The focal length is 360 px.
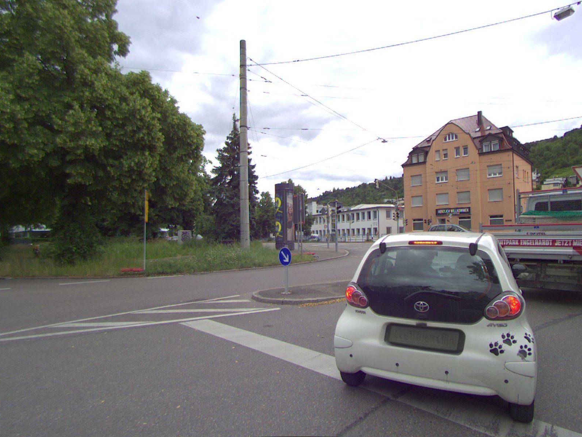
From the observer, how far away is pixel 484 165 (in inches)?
1935

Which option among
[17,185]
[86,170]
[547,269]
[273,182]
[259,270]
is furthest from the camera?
[273,182]

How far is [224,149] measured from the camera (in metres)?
32.1

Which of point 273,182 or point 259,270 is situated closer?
point 259,270

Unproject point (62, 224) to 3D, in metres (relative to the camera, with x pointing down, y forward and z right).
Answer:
(0.26, 17.23, -10.81)

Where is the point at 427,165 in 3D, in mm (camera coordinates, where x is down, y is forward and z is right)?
(-7781, 54217, 20937)

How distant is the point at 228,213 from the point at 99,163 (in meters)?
15.9

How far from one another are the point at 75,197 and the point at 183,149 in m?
5.51

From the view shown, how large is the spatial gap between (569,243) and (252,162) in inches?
1129

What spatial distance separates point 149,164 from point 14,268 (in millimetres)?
6991

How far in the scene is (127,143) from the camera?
1743cm

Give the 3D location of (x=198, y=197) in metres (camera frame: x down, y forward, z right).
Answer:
(-2.24, 40.73, -10.48)

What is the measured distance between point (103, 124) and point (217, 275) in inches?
325

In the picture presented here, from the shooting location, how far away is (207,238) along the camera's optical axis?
106 ft

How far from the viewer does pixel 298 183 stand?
3052 inches

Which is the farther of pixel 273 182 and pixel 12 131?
pixel 273 182

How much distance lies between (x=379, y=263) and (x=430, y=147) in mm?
55055

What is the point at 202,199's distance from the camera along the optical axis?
1764 inches

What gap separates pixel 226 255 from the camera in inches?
685

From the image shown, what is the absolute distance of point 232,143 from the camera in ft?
109

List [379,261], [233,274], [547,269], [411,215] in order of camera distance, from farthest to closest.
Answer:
[411,215] > [233,274] > [547,269] > [379,261]

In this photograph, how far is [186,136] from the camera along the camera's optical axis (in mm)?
18680

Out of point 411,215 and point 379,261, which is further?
point 411,215
